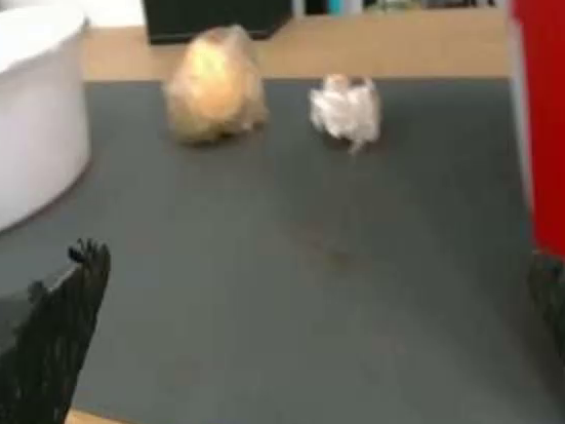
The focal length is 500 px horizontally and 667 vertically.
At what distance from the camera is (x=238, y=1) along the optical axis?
727mm

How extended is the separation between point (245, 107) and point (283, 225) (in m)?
0.12

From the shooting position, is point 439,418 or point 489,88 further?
point 489,88

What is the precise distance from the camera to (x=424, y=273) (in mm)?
286

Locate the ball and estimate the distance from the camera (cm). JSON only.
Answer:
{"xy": [216, 88], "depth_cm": 42.6}

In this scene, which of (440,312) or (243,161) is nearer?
(440,312)

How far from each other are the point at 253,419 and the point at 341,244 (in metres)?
0.12

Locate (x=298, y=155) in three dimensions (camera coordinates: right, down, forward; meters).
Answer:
(0.014, -0.034, 0.414)

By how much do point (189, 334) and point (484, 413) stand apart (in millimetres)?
149

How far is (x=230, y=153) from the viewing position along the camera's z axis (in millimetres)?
430

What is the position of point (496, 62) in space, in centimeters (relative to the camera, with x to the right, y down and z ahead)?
(22.4, -11.6, 53.3)

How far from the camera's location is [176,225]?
1.158ft

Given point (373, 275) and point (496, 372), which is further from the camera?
point (373, 275)

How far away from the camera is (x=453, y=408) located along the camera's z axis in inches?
8.42

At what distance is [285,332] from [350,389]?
47mm

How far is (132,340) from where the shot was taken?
270 millimetres

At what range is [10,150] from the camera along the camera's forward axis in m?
0.35

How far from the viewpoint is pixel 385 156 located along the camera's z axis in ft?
1.31
